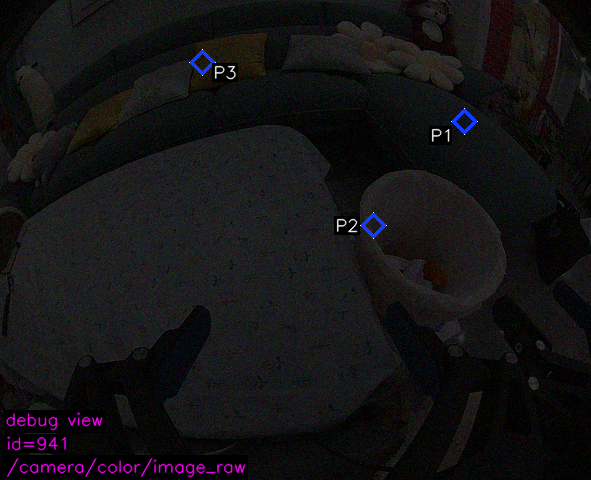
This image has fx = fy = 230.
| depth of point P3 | 85.7 cm |
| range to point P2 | 39.8 cm |
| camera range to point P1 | 62.8 cm |
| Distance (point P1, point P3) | 128.0 cm |
